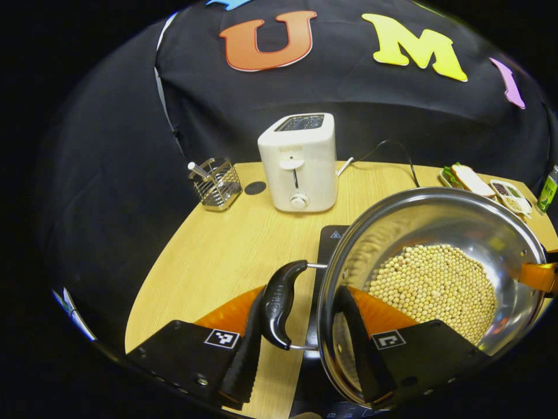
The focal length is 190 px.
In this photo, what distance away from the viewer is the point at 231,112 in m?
0.496

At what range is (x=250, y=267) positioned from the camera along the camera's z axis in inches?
10.10

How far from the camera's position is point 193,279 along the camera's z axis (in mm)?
253

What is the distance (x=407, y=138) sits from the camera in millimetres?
430

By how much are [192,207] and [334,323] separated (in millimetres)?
705

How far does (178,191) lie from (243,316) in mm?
644

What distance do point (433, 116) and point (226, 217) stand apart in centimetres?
65.6

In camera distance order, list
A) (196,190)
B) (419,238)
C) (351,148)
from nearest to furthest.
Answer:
(419,238)
(196,190)
(351,148)

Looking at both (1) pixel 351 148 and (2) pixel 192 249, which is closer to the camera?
(2) pixel 192 249

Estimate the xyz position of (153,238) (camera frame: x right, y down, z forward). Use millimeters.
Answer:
(-464, 112, 555)

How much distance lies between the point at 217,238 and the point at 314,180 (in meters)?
0.201

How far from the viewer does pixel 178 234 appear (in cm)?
34.2

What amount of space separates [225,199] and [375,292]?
1.028 feet

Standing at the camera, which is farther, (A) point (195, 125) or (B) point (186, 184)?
(B) point (186, 184)

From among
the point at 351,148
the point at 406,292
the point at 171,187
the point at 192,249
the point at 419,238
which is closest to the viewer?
the point at 406,292

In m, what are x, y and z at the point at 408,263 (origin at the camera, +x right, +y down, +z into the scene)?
(0.148, 0.073, 0.169)

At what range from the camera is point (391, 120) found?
0.409 metres

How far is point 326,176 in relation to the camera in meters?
0.279

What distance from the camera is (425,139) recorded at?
1.337 ft

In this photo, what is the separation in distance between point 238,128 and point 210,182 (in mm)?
308

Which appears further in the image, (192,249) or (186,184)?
(186,184)

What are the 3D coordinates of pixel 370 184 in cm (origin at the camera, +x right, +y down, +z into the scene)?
(20.2, -6.6, 37.5)

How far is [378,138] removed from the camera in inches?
18.16
